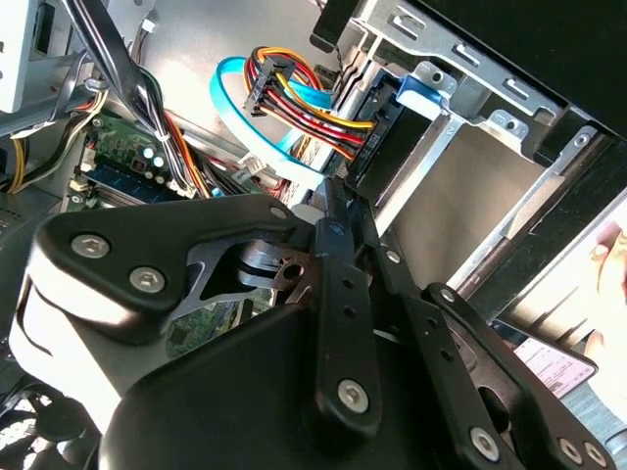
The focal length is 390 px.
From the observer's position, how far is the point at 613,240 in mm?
349

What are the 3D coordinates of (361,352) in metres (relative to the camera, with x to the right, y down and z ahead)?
(0.009, 0.023, 0.074)

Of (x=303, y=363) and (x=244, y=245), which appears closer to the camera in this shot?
(x=303, y=363)

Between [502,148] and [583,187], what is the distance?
7.5cm

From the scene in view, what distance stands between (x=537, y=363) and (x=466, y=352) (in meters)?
0.388

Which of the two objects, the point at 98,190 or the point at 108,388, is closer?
the point at 108,388

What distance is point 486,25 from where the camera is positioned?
120 millimetres

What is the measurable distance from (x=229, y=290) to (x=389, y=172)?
9.0 centimetres

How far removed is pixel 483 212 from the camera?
20.6cm

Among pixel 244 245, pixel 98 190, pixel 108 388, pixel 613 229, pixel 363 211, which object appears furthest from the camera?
pixel 613 229

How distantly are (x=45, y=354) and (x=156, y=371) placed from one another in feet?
0.101

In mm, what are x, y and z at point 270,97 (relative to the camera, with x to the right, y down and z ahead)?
(-16, -53, 152)

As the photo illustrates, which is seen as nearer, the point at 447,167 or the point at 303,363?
the point at 303,363

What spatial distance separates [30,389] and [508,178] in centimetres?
39.1

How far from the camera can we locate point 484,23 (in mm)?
120

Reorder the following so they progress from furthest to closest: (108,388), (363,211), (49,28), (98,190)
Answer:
(98,190)
(49,28)
(363,211)
(108,388)

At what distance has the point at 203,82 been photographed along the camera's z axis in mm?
297

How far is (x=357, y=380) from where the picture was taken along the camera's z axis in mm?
68

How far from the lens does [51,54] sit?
274mm

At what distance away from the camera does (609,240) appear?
0.350 metres

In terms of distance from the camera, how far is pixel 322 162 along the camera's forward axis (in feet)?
0.557

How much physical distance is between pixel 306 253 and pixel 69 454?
313 millimetres

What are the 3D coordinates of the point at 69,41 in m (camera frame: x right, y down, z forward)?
(-0.172, -0.135, 0.271)
